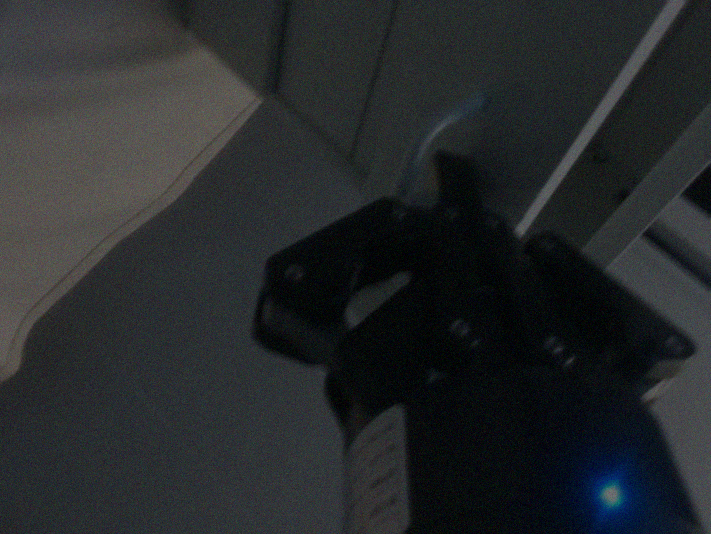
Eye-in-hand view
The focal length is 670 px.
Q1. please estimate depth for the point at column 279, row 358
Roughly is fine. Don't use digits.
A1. four feet

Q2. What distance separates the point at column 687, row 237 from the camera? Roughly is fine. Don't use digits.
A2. five feet

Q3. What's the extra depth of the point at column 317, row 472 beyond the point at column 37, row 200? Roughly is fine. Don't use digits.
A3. two feet

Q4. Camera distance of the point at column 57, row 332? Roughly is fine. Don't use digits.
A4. four feet

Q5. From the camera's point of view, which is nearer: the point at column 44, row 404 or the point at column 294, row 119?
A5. the point at column 294, row 119

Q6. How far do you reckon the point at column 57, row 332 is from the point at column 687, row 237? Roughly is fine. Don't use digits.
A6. four feet

